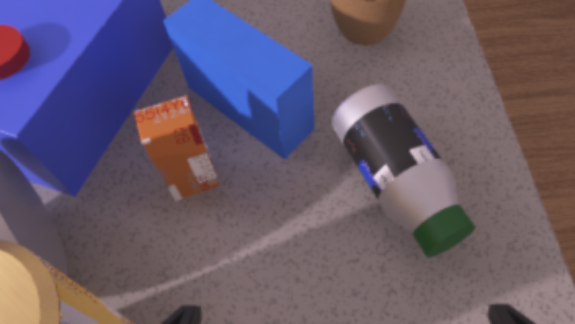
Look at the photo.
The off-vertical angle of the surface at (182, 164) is 0 degrees.
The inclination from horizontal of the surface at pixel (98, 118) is 90 degrees.
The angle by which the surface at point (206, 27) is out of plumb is 90 degrees.
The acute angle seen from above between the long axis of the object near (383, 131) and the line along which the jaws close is 64 degrees.
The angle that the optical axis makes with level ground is 61 degrees.
